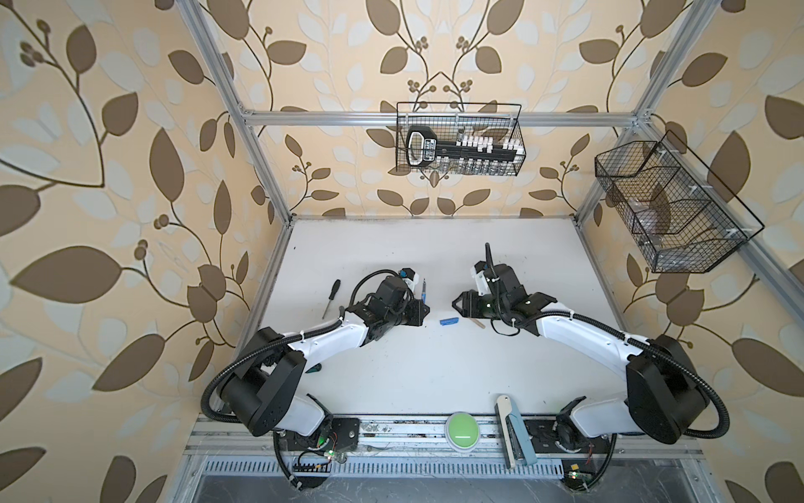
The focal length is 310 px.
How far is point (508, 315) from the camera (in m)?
0.650
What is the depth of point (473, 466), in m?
0.716
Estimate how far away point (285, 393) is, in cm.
44.3
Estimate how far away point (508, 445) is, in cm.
70.4
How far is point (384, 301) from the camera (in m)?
0.683
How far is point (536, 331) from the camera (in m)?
0.612
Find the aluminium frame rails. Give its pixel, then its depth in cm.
(428, 439), 75.2 cm
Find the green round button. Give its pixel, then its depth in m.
(462, 432), 0.736 m
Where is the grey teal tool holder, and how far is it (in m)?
(515, 441), 0.719 m
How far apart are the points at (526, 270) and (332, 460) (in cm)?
79.7
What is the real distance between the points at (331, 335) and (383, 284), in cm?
17.5
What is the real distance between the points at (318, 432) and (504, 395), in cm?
45.3
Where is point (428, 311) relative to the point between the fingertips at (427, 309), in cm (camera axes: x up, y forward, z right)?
-0.3, -1.4, 0.1
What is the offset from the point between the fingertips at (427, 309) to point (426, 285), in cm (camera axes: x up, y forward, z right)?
6.6, 0.1, -0.4
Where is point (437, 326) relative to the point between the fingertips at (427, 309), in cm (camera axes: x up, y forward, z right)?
-6.5, 6.4, 3.2
